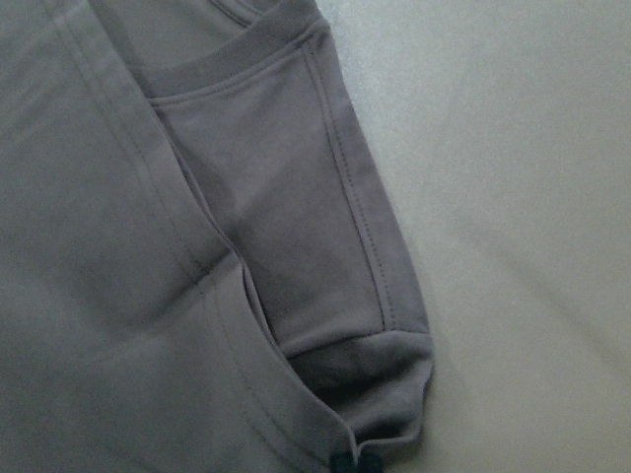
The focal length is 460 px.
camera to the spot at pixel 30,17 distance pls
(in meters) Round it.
Its depth is about 0.23 meters.
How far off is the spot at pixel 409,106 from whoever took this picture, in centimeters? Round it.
It's 19 centimeters away.
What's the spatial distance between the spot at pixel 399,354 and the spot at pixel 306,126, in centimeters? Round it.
~10 centimeters
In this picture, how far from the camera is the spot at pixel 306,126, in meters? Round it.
The spot at pixel 306,126 sits about 0.19 meters away.
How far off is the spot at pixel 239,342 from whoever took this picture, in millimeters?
171 millimeters, roughly.
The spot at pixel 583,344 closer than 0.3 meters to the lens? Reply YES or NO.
YES.
